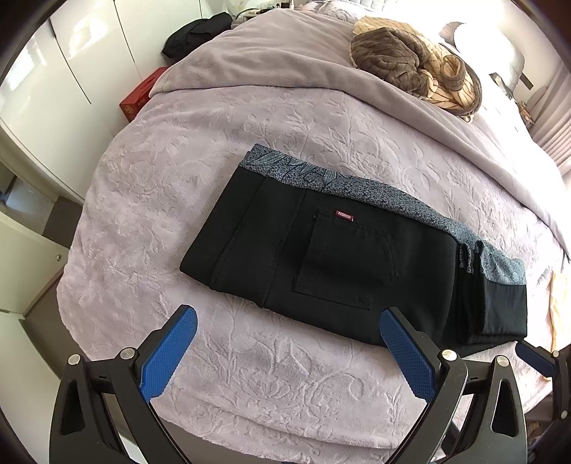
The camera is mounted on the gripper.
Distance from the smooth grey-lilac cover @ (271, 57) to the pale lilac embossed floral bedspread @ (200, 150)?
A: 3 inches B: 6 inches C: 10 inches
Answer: C
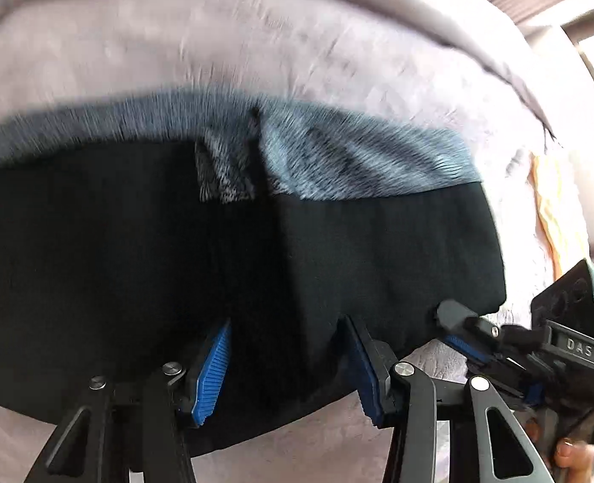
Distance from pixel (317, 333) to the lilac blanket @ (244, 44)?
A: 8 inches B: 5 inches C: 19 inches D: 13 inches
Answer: A
